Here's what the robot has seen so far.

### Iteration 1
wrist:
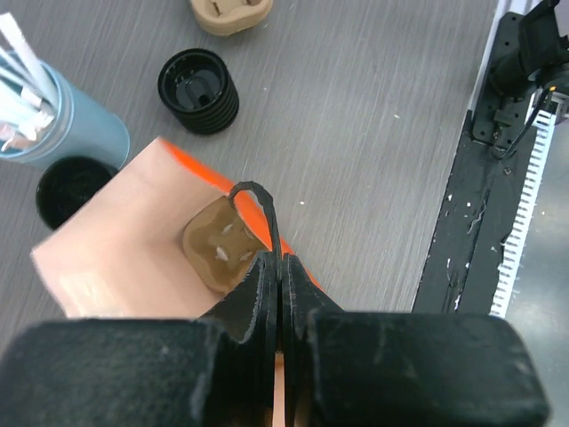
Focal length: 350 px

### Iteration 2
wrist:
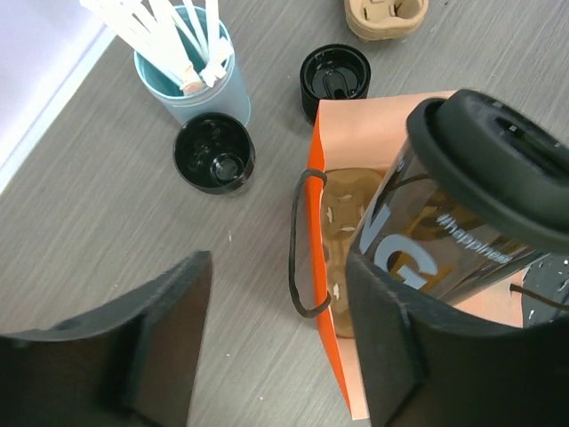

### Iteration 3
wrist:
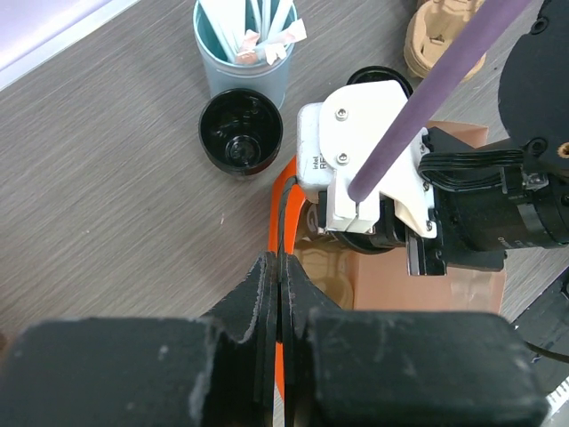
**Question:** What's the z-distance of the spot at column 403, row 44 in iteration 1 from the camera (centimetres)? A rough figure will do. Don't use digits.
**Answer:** fifty-one centimetres


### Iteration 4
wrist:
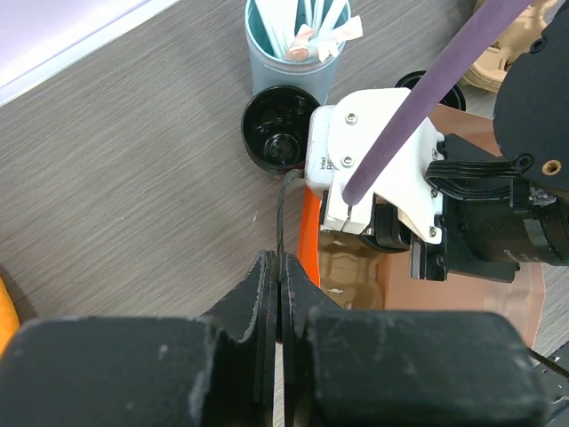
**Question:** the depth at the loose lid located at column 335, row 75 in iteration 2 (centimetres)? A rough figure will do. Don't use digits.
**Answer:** forty-six centimetres


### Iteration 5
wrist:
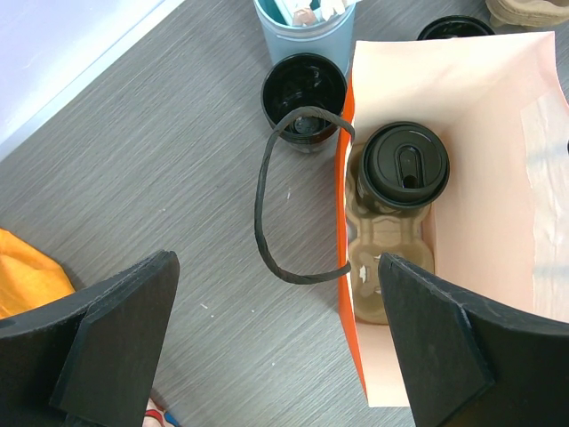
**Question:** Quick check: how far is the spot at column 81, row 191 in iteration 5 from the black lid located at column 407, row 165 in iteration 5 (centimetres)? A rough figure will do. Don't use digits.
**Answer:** forty-five centimetres

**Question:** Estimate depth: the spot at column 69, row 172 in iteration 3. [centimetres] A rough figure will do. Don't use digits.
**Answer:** forty-seven centimetres

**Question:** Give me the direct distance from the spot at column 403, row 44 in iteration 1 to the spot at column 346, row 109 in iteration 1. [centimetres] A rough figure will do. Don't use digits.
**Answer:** thirteen centimetres

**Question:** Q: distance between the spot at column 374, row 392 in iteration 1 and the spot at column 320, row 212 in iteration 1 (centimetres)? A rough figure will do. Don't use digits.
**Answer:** forty-six centimetres

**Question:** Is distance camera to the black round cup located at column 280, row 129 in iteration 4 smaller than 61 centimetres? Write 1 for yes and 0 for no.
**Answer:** 1

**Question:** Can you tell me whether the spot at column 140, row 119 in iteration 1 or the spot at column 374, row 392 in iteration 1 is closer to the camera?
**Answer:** the spot at column 374, row 392 in iteration 1

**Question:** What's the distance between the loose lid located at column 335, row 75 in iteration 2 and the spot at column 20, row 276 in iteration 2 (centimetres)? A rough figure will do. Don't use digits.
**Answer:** fifty-three centimetres

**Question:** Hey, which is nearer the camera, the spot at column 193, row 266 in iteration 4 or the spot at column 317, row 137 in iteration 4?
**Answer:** the spot at column 317, row 137 in iteration 4

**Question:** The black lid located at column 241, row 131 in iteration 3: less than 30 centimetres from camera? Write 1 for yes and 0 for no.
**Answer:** 0

